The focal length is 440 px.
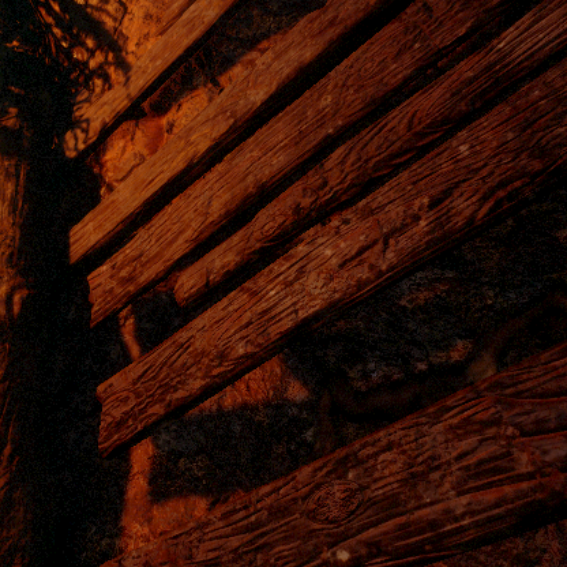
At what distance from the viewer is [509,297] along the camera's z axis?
53.7 inches

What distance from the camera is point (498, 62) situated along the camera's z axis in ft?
3.47

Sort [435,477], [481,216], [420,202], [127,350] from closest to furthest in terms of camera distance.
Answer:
[435,477]
[481,216]
[420,202]
[127,350]

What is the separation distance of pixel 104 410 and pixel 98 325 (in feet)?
1.14

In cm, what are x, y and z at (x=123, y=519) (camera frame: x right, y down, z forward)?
(-53, 77, 154)

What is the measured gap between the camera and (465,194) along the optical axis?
1021mm

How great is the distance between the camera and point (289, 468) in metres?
1.43

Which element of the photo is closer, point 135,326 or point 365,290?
point 365,290

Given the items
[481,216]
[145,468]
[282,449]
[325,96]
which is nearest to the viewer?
[481,216]

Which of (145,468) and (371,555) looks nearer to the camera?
(371,555)

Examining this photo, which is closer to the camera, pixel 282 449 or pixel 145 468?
pixel 282 449

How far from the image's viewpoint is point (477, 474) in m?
0.87

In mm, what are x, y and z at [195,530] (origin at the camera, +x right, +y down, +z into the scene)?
(-226, 620, 1197)

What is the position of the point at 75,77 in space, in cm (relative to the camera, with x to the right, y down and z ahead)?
(-123, -123, 243)

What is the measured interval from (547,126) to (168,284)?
1.48 m

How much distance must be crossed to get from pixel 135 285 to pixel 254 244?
552 millimetres

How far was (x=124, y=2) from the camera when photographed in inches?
84.9

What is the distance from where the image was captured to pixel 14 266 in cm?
174

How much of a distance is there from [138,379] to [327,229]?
0.81 m

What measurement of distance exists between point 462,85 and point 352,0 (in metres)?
0.56

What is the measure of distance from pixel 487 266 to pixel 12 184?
2.01 m

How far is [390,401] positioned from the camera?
1.43 metres

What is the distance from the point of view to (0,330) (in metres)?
1.61
